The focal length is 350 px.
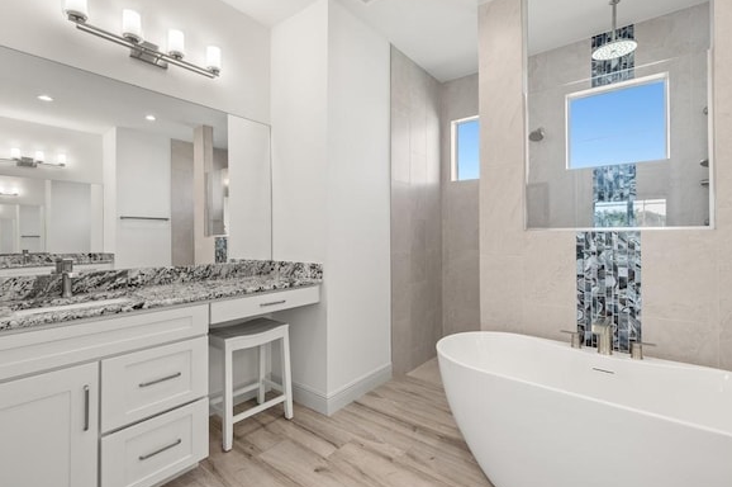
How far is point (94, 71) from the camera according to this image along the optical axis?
1793mm

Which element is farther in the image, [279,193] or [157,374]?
[279,193]

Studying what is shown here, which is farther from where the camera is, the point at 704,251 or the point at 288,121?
the point at 288,121

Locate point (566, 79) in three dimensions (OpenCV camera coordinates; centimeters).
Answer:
(162, -133, 294)

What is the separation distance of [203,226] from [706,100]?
9.36ft

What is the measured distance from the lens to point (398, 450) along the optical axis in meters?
1.91

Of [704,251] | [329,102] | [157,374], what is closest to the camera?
[157,374]

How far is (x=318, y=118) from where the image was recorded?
7.65 feet

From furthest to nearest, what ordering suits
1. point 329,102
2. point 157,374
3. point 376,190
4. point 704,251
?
point 376,190, point 329,102, point 704,251, point 157,374

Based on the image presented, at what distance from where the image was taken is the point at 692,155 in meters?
1.91

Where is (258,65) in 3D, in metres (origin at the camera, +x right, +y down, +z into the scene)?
(-0.78, -1.29, 2.54)

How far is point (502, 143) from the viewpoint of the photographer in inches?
91.1

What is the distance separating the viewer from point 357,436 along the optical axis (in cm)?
204

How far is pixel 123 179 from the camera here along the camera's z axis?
6.46 ft

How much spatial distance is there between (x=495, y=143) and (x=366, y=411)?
1.95m

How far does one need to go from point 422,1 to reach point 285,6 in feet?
3.01

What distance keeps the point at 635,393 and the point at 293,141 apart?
243 cm

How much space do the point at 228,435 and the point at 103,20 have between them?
2.26 metres

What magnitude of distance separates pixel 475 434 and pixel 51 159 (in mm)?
2459

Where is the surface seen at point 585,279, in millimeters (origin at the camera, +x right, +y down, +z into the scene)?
(1256, 207, 2074)

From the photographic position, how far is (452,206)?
139 inches

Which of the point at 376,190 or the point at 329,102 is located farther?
the point at 376,190

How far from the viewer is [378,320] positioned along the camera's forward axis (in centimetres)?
273
